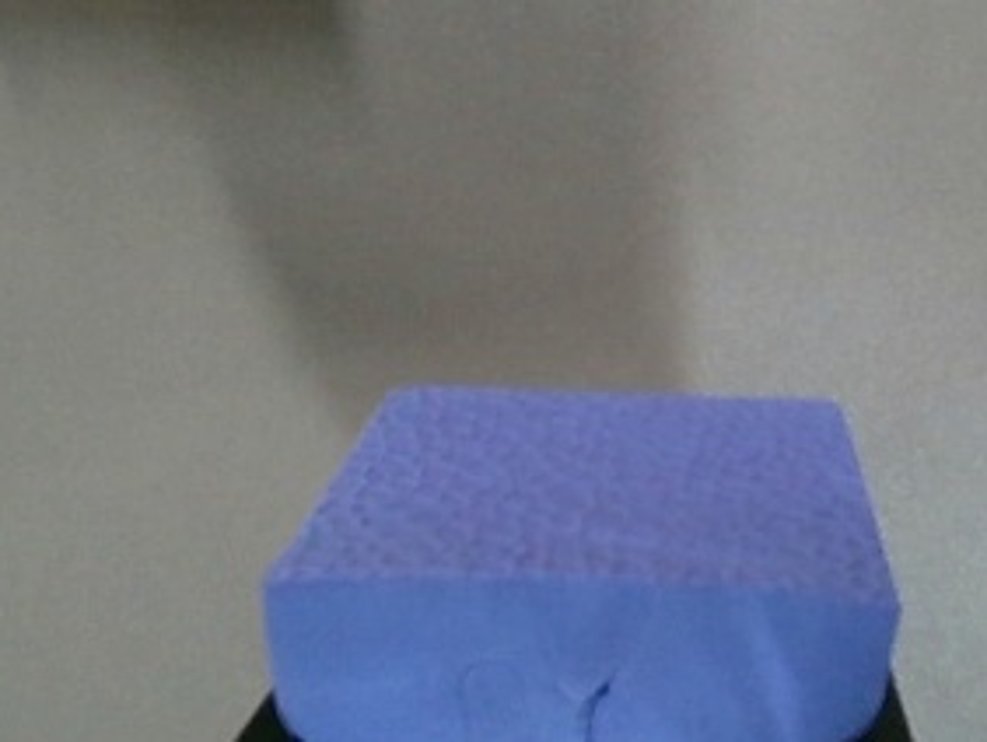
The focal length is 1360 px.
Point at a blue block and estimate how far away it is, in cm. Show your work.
Pixel: (582, 628)
Edge pixels: (292, 726), (866, 726)
Apparent size = 866 - 292 = 574 px
Real size ≈ 5.6 cm
Depth = focal length * real size / apparent size = 1360 * 5.6 / 574 = 13.3 cm
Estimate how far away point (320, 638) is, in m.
0.127
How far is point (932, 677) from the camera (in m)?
0.269
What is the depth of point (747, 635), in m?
0.128
